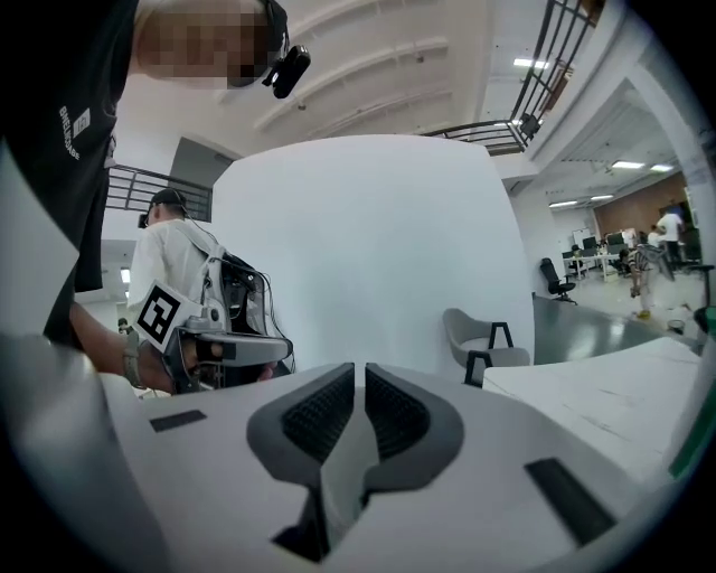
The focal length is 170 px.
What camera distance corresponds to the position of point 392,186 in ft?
4.32

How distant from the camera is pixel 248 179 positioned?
6.863 ft

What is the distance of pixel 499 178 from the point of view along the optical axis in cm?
100.5

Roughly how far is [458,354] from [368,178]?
5.075ft

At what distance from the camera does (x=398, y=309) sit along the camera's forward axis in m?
1.33

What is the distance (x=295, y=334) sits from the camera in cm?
170.3

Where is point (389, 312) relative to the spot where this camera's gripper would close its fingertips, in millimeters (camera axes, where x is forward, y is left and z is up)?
(1254, -267, -196)

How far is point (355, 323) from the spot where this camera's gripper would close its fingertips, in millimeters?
1397

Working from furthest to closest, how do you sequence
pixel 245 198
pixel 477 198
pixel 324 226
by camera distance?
pixel 245 198 > pixel 324 226 > pixel 477 198

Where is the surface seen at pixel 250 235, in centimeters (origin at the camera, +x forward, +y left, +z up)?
(198.9, 145.2, 63.2)

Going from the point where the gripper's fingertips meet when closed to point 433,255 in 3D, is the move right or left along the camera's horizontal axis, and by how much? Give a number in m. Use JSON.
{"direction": "right", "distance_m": 0.587}

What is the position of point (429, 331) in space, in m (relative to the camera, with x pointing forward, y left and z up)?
(1.250, -0.560, -0.390)

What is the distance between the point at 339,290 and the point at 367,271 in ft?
1.03

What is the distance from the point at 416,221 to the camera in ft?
4.14

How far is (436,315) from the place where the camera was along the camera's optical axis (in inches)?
48.42

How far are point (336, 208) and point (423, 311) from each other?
3.934 ft

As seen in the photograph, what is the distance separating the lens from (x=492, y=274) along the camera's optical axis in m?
1.07

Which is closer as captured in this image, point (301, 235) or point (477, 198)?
point (477, 198)

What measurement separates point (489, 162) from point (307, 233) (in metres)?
1.80

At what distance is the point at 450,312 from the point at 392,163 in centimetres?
133.7

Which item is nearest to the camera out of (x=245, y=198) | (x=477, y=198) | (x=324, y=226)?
(x=477, y=198)

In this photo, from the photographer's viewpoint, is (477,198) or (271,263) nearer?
(477,198)

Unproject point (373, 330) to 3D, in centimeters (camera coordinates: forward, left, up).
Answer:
(141.1, -12.7, -41.3)

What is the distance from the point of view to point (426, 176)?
121.3 cm

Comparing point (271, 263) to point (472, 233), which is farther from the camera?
point (271, 263)

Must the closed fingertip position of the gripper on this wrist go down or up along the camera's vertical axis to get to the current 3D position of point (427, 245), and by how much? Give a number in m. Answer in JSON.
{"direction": "up", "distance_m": 0.342}

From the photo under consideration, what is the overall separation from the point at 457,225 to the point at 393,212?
52.1 centimetres
